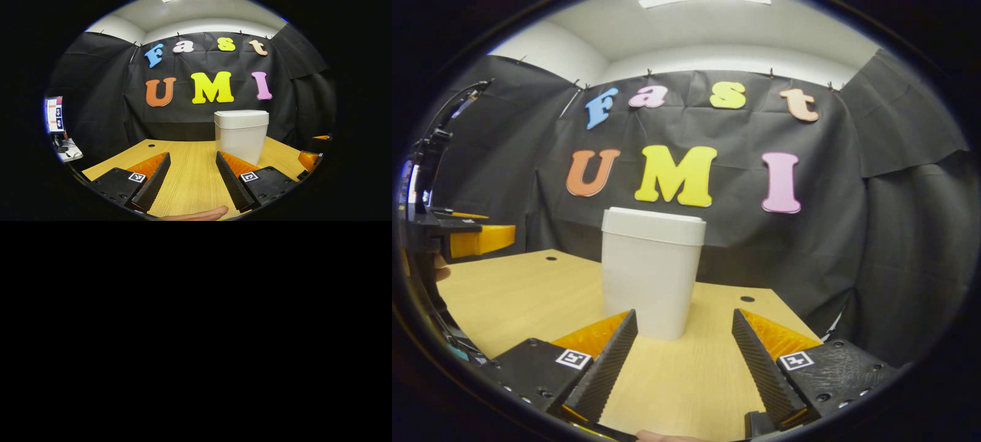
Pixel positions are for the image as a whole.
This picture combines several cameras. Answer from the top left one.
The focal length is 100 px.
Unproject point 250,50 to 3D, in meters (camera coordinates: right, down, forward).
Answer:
(0.570, -0.737, 0.698)

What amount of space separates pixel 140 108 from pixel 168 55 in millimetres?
628

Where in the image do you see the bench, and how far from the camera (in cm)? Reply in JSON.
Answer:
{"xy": [189, 171], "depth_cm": 33.7}

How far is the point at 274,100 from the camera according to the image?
652 mm

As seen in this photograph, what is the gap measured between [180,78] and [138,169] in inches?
31.26

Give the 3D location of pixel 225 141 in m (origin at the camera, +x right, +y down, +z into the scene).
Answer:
(0.090, 0.097, 0.278)

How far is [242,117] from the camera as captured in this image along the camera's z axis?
258 millimetres

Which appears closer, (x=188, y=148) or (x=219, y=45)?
(x=188, y=148)

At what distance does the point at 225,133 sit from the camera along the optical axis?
0.28 m

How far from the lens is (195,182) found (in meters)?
0.27

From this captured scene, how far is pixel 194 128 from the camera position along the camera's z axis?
70.0 cm

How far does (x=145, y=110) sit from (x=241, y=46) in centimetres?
120.2

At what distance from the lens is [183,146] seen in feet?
1.99

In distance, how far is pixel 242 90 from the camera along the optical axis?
0.71 m

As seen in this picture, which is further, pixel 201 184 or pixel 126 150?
pixel 126 150

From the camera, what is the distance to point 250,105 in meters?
0.69

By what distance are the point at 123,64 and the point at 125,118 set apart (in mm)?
632

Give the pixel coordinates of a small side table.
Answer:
(70, 152)

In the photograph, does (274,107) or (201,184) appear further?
(274,107)
